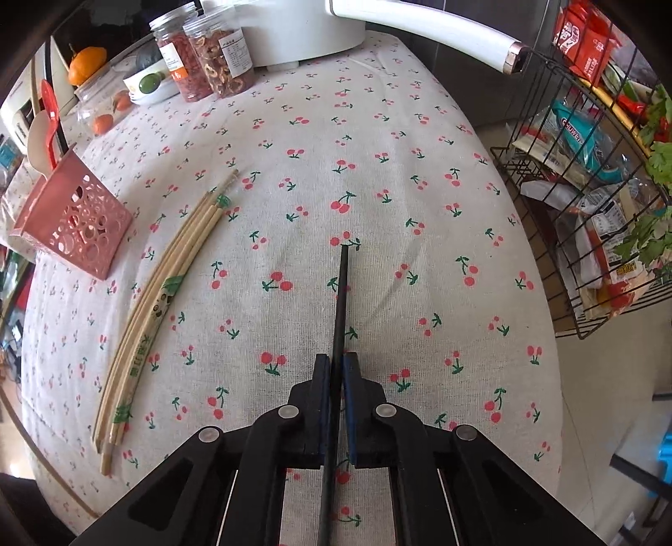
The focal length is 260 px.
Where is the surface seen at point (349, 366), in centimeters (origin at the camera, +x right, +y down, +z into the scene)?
(0.5, 3.0, 10.8)

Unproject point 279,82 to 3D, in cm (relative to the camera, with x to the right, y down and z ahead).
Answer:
(-6.8, -24.7, 21.9)

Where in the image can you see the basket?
(72, 219)

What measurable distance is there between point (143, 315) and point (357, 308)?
140 millimetres

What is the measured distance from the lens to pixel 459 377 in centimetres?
11.8

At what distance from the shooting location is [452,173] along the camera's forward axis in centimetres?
16.2

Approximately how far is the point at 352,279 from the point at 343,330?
3.0cm

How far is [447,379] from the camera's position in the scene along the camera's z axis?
119 millimetres

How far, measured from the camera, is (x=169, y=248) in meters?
0.153

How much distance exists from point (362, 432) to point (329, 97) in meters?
0.271

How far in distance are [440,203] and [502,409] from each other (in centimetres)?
13.1

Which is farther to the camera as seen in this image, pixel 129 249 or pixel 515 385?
pixel 129 249

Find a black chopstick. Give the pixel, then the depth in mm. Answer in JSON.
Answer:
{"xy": [341, 294], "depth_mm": 137}

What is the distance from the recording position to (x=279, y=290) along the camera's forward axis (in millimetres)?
142

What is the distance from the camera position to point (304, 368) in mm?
128

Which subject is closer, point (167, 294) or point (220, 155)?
point (167, 294)

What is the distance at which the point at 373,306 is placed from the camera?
136mm

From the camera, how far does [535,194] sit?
0.246 metres

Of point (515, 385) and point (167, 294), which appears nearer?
point (515, 385)
